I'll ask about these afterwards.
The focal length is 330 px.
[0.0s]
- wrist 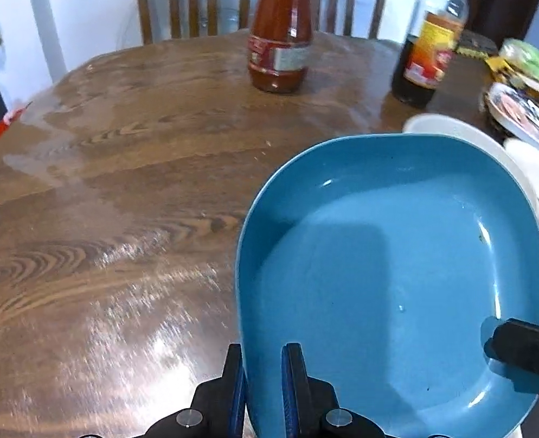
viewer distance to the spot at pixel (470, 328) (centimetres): 12.1
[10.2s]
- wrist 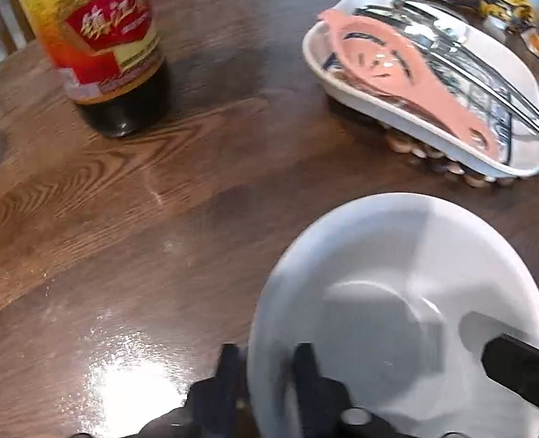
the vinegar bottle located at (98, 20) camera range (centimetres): 11.8
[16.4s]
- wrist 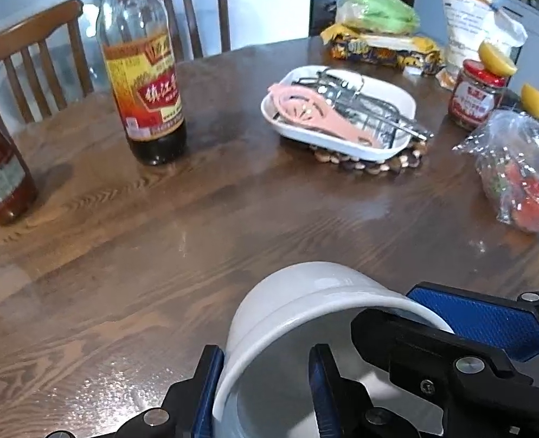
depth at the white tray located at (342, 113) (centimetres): 31.8
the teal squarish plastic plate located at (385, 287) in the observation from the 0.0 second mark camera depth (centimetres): 12.8
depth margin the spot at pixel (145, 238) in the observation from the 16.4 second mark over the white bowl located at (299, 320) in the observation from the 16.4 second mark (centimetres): 18.7
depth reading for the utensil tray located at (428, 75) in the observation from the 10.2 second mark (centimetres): 15.6
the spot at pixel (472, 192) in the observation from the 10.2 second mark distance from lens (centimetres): 17.8
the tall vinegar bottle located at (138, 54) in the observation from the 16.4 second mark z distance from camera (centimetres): 23.8
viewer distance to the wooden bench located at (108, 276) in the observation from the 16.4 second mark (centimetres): 24.4
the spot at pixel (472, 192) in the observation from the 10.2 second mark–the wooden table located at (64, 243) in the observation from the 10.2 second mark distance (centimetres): 23.9
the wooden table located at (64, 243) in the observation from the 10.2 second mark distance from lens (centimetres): 15.9
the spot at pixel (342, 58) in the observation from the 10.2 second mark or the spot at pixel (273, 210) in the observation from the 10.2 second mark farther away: spot at pixel (273, 210) in the observation from the 10.2 second mark
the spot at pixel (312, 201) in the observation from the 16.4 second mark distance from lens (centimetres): 29.6
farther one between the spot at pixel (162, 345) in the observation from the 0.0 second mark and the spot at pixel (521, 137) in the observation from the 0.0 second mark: spot at pixel (521, 137) in the observation from the 0.0 second mark
